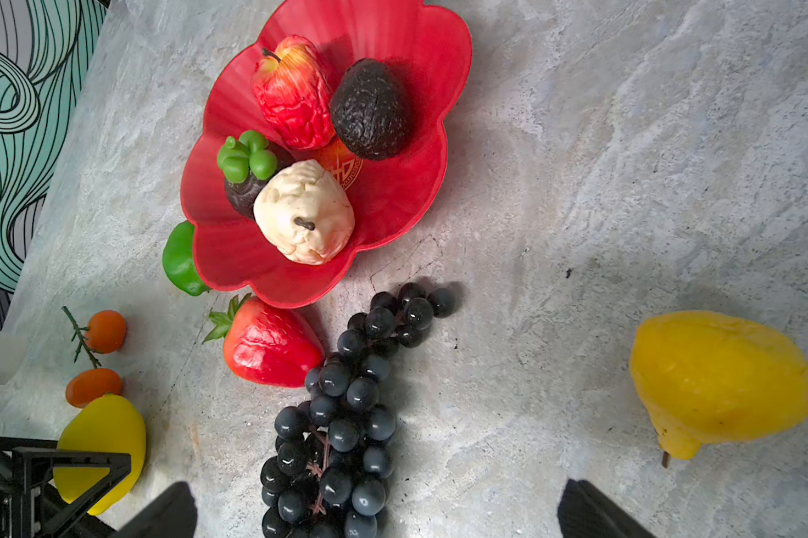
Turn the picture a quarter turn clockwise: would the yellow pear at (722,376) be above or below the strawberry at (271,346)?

Below

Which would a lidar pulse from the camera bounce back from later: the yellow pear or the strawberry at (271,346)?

The strawberry

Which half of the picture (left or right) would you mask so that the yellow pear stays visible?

Left

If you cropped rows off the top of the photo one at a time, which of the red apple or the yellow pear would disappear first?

The red apple

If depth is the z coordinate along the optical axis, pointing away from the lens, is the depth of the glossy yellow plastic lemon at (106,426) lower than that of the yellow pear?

No

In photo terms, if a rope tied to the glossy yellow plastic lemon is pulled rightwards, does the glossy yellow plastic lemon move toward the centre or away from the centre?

Toward the centre

